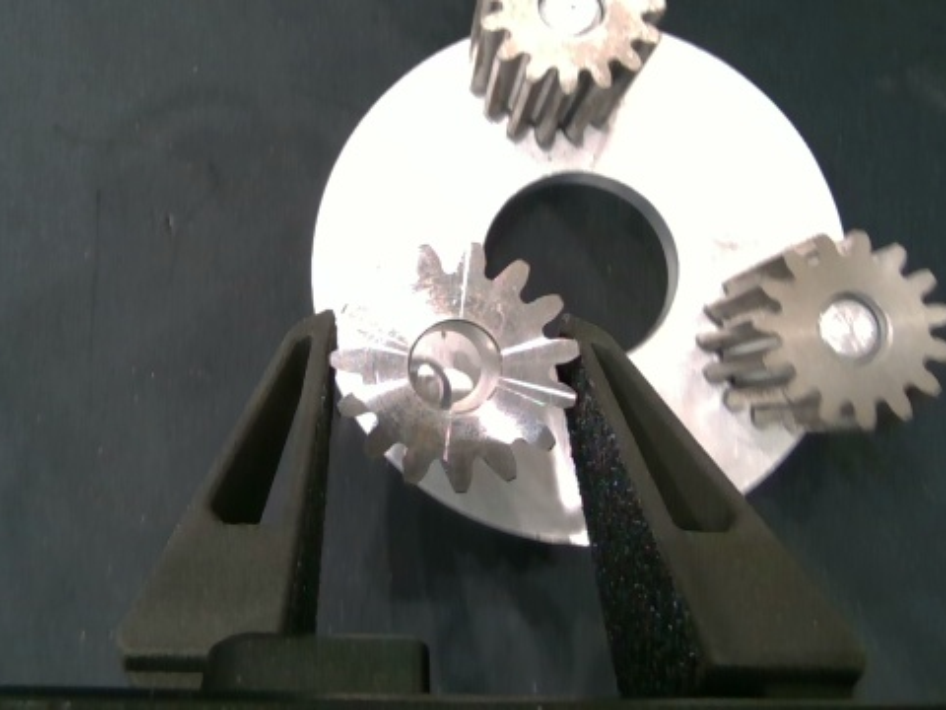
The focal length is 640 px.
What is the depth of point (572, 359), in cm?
11.3
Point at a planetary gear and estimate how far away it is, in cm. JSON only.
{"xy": [822, 344], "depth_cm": 13.3}
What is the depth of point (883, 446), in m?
0.167
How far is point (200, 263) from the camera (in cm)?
17.3
